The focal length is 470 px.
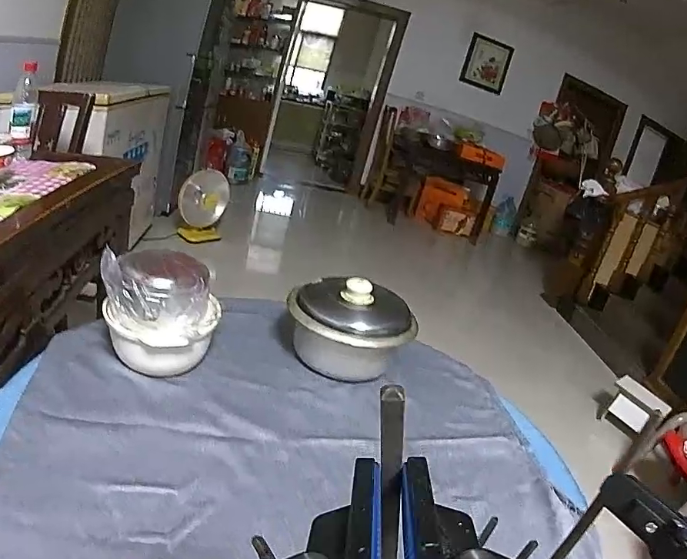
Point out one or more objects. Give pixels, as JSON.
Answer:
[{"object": "dark handle", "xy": [389, 430]}]

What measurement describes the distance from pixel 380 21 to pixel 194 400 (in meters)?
4.868

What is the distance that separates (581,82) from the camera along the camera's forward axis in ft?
15.132

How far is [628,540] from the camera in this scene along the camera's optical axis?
126.0 cm

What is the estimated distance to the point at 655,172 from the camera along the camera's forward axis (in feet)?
16.894

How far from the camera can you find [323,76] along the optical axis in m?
4.834

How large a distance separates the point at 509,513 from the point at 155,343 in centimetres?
53.9

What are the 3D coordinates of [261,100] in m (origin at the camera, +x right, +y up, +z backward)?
(-0.857, 1.852, -4.574)

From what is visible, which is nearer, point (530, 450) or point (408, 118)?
point (530, 450)

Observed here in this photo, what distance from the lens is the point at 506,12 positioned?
14.019 ft

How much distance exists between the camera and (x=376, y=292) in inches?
31.75

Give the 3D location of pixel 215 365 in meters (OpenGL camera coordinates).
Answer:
(-0.203, -0.131, -0.720)

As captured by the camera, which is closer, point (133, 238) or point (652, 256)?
point (133, 238)

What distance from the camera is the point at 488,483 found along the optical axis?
0.605 m

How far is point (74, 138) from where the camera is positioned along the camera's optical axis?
1287 millimetres

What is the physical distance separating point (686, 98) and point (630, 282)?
3.570 metres

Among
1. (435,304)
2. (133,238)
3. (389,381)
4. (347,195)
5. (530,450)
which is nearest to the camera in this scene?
(530,450)

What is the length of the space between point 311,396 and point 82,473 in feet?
1.188
